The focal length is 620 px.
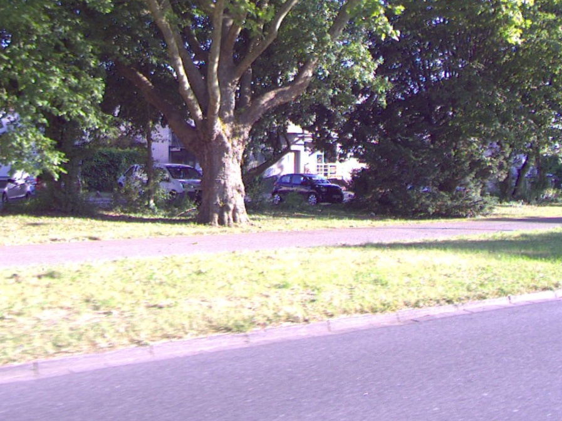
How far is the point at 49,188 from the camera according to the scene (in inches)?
676

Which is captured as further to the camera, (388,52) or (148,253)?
(388,52)

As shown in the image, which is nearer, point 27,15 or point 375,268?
point 375,268

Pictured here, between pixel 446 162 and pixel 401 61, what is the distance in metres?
4.58

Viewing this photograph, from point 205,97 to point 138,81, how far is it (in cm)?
357

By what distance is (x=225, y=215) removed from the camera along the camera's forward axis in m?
17.2

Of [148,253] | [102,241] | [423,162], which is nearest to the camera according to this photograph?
[148,253]

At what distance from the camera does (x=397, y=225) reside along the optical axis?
1579 cm

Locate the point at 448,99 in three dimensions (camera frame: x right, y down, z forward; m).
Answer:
(6.84, -4.47, 26.59)

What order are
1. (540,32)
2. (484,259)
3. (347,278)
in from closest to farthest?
1. (347,278)
2. (484,259)
3. (540,32)

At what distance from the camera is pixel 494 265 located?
31.2ft

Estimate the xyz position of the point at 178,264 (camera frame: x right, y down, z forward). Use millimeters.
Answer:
(-1372, 689, 8127)

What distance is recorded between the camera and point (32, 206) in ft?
55.9

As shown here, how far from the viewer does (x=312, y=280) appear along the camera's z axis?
7.54 meters

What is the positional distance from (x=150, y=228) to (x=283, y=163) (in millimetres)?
36983

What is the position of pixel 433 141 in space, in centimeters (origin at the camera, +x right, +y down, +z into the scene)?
(547, -248, 2349)

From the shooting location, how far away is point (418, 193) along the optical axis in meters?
23.1

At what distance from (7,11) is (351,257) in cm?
687

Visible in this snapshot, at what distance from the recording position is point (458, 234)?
13.2m

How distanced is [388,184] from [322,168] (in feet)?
98.9

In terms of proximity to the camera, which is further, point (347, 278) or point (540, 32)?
point (540, 32)

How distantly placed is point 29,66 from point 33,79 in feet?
0.98

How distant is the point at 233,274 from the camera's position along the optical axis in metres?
7.64
